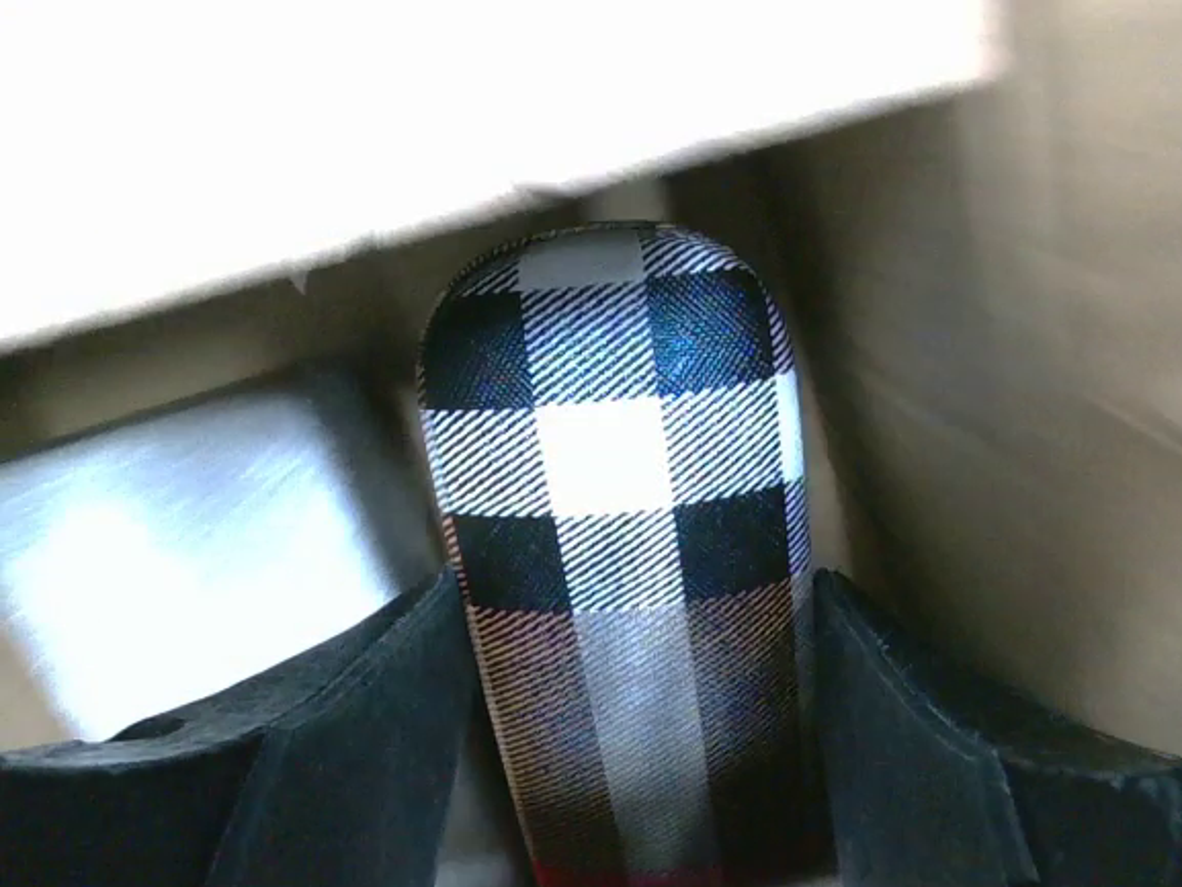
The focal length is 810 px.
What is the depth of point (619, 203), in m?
0.165
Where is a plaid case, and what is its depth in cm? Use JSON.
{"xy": [607, 377], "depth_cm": 12.2}
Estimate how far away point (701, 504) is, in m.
0.129
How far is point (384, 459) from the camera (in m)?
0.155
